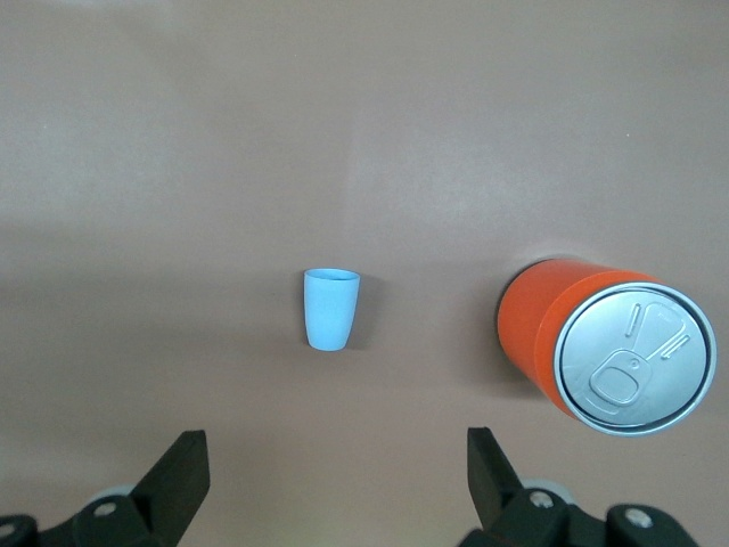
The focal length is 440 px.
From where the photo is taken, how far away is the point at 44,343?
0.69 metres

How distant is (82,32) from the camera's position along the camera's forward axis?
636mm

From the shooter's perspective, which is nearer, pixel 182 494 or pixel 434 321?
pixel 182 494

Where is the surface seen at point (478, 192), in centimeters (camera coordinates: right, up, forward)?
(16.1, 12.0, 63.6)

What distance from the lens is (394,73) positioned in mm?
622

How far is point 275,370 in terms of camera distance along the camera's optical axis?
68.3 centimetres

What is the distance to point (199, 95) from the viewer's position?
638 millimetres

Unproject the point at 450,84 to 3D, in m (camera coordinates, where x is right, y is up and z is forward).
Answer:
(0.117, 0.269, 0.620)

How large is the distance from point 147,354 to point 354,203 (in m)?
0.40

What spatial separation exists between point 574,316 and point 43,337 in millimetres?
769

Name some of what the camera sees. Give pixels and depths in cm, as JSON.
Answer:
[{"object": "cup", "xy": [604, 348], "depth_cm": 45.3}]

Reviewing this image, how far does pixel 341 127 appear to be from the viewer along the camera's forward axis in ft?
2.08

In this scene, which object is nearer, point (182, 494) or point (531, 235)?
point (182, 494)

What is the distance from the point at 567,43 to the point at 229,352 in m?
0.67

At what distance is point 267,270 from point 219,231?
0.302 feet

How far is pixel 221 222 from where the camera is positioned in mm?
659

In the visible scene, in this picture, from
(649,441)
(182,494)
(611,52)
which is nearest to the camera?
(182,494)

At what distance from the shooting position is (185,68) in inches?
25.00
